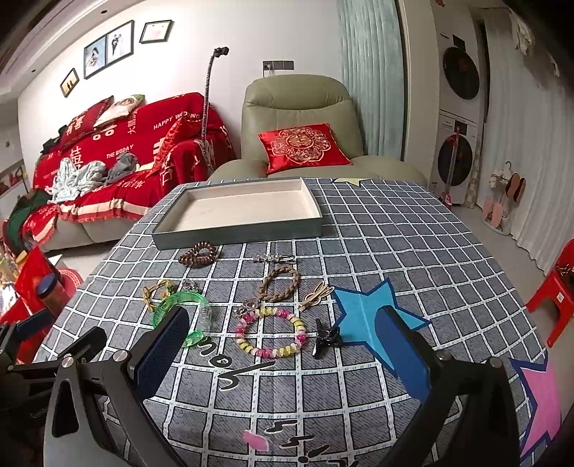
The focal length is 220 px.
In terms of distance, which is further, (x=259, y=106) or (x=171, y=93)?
(x=171, y=93)

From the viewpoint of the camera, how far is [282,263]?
30.9 cm

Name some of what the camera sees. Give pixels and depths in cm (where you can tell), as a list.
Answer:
- tray [237,234]: 34.1 cm
- pastel bead bracelet [269,332]
- brown bead coil [199,254]: 33.4 cm

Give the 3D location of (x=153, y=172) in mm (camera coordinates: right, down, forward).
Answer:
(-740, -421, 1075)

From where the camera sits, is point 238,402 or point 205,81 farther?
point 205,81

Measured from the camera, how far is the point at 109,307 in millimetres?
242

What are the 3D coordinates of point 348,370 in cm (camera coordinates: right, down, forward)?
(6.3, 11.8, 17.6)

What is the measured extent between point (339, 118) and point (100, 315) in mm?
1489

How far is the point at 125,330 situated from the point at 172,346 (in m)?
0.20

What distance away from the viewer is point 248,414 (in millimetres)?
147

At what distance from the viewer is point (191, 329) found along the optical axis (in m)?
0.22

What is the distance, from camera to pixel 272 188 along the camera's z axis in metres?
0.52

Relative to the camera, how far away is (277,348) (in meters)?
0.20

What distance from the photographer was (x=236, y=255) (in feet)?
1.08

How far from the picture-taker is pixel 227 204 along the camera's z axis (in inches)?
18.56

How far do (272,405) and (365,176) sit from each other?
35.31 inches

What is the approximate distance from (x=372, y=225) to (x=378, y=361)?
264mm

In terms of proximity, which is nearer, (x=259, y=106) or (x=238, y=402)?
(x=238, y=402)
